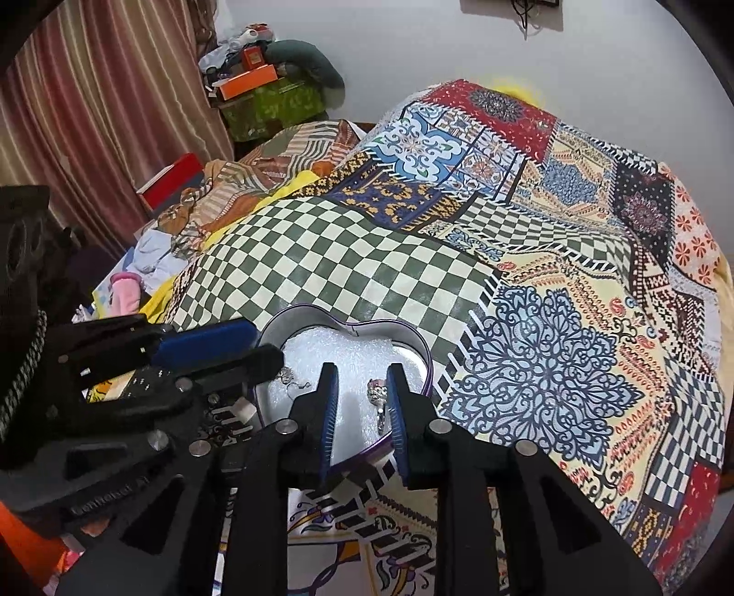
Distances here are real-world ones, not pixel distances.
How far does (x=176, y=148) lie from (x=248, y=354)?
69.15 inches

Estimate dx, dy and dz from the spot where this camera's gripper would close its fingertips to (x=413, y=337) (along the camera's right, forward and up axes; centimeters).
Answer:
(2.8, 2.0, 1.8)

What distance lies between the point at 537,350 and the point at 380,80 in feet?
4.860

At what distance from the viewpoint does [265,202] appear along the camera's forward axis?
0.422m

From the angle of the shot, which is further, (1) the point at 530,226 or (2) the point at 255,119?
(2) the point at 255,119

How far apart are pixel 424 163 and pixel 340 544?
1.310ft

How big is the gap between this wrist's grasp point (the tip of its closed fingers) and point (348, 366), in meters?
0.029

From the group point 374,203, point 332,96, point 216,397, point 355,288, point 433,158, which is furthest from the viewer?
point 332,96

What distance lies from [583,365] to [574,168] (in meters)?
0.421

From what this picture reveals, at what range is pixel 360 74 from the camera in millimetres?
1117

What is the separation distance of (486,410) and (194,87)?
1869 millimetres

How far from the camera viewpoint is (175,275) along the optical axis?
516 millimetres

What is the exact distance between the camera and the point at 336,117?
143.9 cm

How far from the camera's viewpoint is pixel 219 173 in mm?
767

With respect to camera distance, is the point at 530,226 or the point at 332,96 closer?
the point at 530,226

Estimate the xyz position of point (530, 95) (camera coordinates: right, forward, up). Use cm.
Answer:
(70.2, 75.2, 84.6)

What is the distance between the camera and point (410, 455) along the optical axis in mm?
68

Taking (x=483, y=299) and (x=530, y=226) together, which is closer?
(x=483, y=299)

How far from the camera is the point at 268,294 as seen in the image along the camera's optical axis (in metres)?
0.208

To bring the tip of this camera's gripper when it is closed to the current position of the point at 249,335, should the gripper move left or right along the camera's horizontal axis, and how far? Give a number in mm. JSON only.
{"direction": "left", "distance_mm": 58}

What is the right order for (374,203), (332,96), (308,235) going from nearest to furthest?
(308,235) → (374,203) → (332,96)

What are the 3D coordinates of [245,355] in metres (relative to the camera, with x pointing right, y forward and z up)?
(-0.049, 0.116, -0.023)

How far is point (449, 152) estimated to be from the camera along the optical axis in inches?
13.84

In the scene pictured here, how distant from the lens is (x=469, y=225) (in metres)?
0.255

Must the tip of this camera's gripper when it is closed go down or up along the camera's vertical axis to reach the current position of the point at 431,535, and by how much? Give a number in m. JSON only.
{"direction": "down", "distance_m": 0.069}

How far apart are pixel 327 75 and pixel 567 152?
4.317 ft

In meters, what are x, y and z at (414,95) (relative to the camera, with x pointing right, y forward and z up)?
(0.113, 0.444, 0.413)
